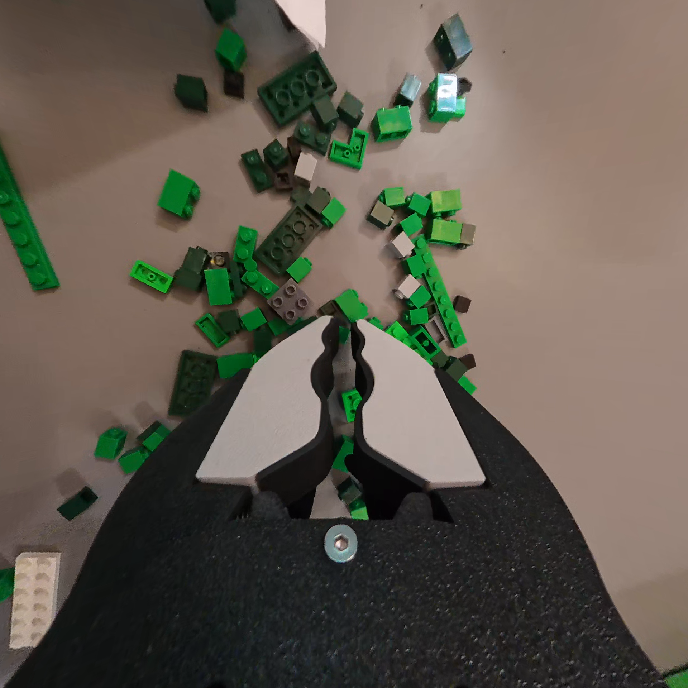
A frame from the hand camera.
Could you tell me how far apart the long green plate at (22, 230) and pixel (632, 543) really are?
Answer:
409mm
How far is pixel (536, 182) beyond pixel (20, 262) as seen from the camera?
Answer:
40mm
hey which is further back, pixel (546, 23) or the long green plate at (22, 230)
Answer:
pixel (546, 23)
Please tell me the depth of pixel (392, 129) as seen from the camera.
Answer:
134mm
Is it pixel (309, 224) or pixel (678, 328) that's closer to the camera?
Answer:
pixel (309, 224)
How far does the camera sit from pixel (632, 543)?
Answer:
215mm
